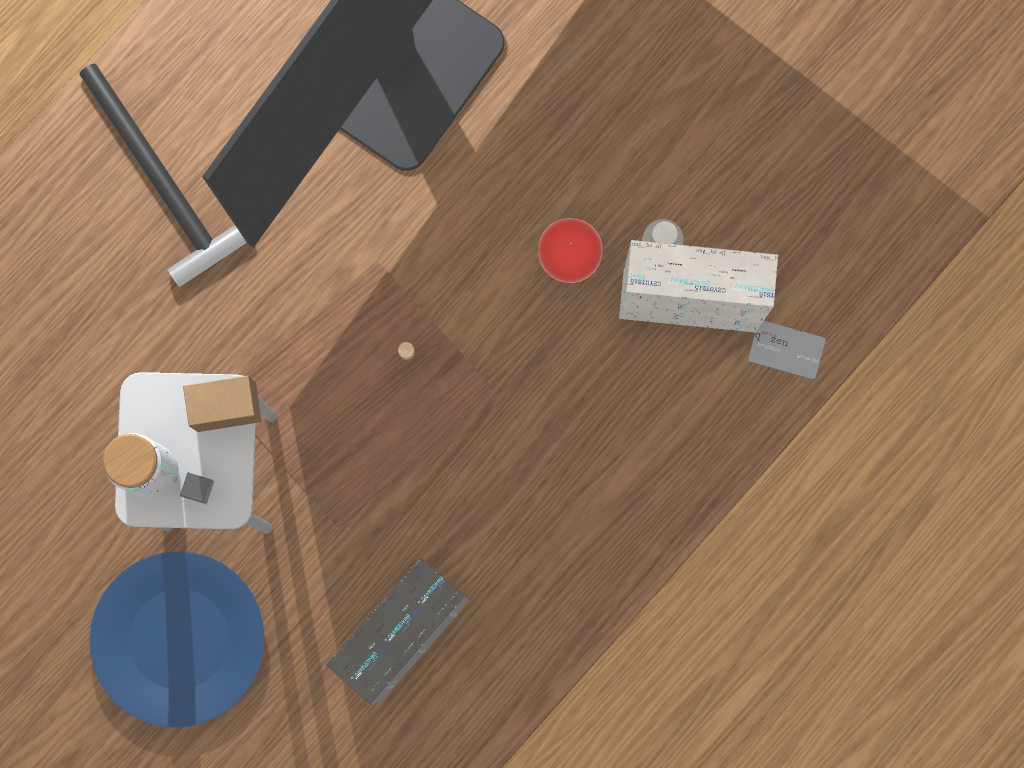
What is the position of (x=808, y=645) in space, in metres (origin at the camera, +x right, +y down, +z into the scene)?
(0.482, 0.425, 3.660)

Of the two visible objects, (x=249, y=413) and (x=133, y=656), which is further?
(x=133, y=656)

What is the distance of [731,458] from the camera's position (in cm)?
277.1

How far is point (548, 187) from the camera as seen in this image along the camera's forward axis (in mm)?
2813

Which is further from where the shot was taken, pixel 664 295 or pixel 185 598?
pixel 185 598

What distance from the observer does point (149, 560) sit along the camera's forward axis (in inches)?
107.89

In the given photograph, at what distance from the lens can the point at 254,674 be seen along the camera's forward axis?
8.931 ft

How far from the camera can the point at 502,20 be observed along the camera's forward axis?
283.9 cm

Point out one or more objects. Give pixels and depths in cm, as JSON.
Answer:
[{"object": "hammer", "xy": [163, 185], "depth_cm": 279.1}, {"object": "block", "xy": [197, 488], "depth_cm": 246.2}]

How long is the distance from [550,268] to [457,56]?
304mm

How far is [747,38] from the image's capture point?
283.5 cm

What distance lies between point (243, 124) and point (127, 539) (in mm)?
688

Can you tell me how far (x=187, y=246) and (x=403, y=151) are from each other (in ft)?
0.97

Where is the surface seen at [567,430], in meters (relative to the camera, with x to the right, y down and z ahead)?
(0.068, 0.057, 2.776)

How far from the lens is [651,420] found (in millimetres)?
2777

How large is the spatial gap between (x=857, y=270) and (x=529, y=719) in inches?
27.05

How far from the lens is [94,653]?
107.38 inches
